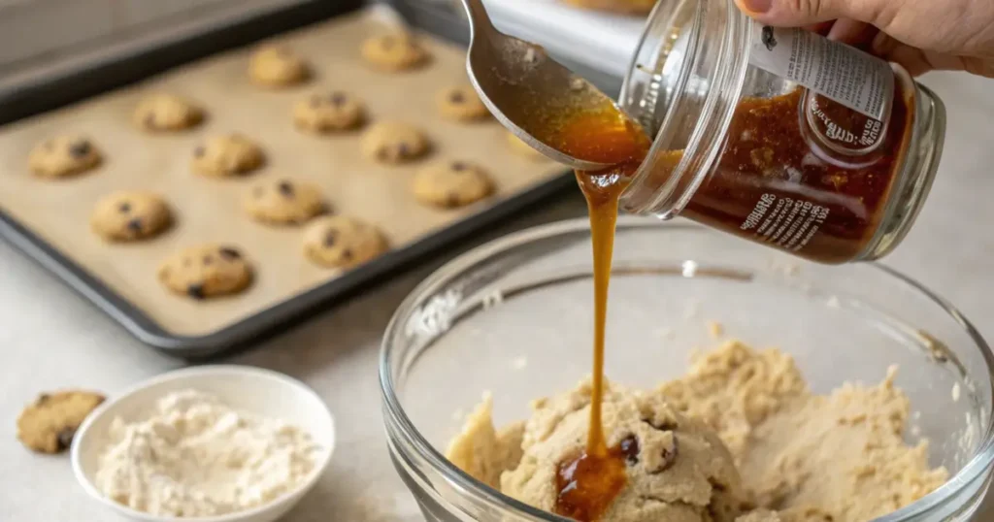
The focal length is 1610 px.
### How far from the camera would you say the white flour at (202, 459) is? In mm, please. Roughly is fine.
637

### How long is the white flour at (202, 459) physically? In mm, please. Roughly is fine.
84

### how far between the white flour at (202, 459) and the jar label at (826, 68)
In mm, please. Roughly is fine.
285

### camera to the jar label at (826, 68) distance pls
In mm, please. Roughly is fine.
548

